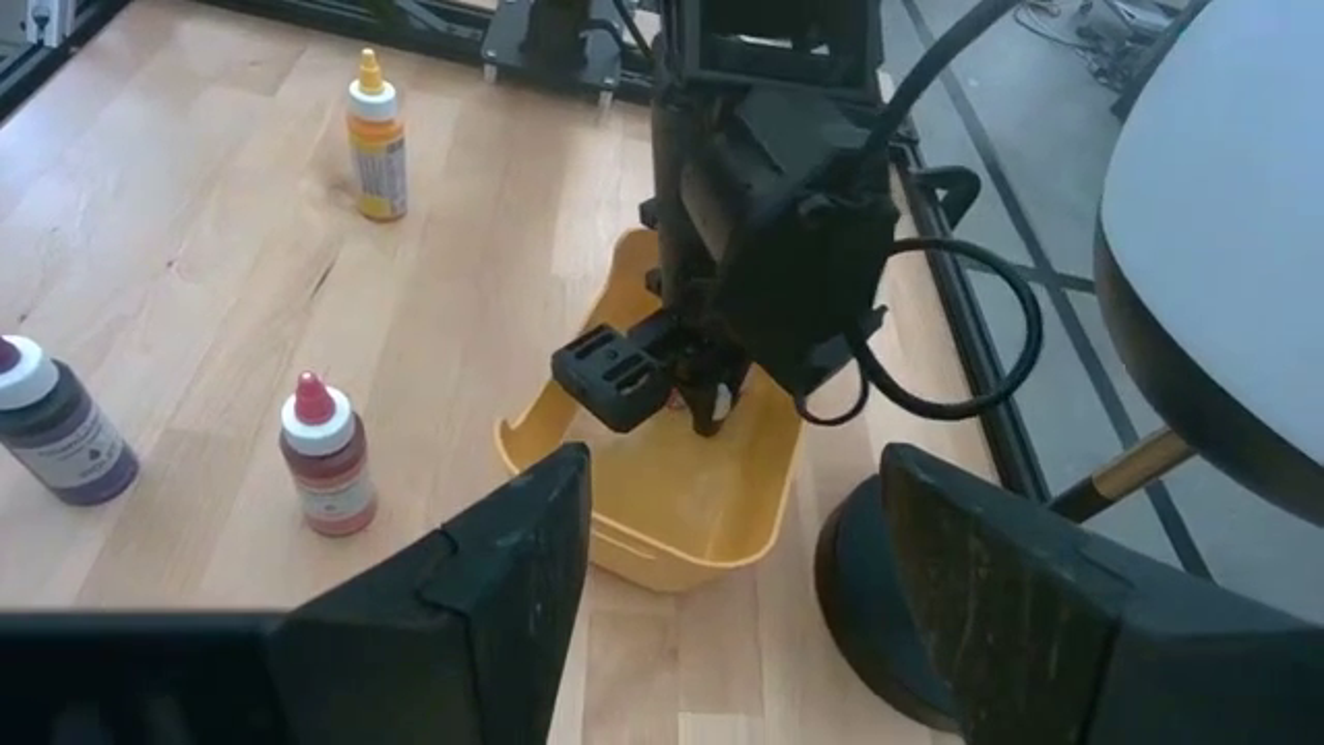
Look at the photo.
Input: Measure how far the red bottle @ [323, 441] and the yellow tray @ [691, 489] are from each other. (Unit: meters)
Output: 0.212 m
Input: How wide should I open the fingers to get around the yellow bottle @ [375, 110] (meters)?
Output: 0.033 m
Input: Please tell me how long the yellow bottle @ [375, 110] is. (Unit: meters)
Output: 0.115 m
Input: Which sits in front relative to the camera, the yellow tray @ [691, 489] or the red bottle @ [323, 441]?
Output: The red bottle
Input: What's the depth to the yellow bottle @ [375, 110] (meters)?
Output: 0.419 m
